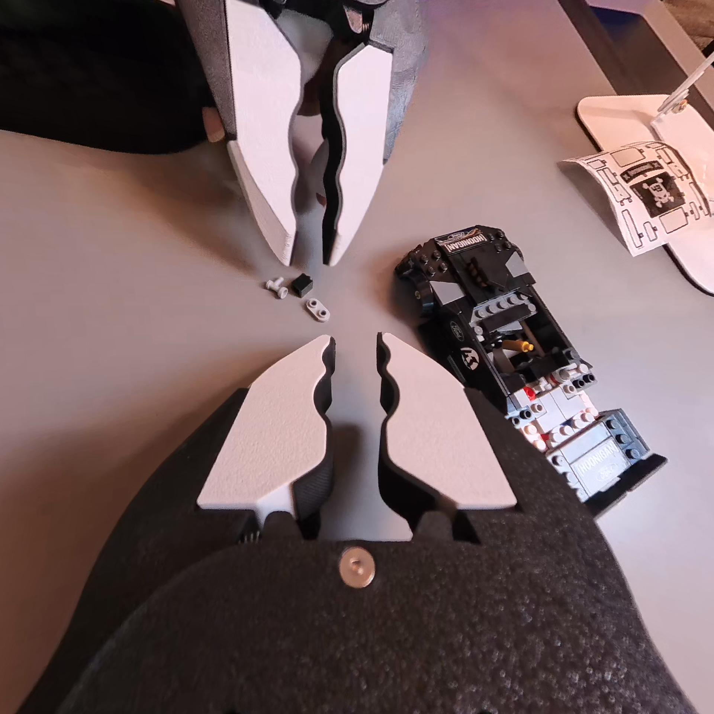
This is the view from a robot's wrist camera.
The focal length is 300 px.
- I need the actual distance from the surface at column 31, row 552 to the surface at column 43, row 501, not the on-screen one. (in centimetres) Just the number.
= 1.8
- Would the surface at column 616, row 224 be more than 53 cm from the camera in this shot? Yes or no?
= no
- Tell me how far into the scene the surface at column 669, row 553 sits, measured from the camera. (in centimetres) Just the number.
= 16.6
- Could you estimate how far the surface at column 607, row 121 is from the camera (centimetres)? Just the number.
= 28.9
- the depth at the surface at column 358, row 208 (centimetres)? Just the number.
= 15.2
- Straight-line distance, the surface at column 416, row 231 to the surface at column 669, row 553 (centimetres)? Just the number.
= 24.0
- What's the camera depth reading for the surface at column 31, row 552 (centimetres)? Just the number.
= 11.8
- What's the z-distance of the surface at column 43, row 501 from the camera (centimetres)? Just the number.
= 12.4
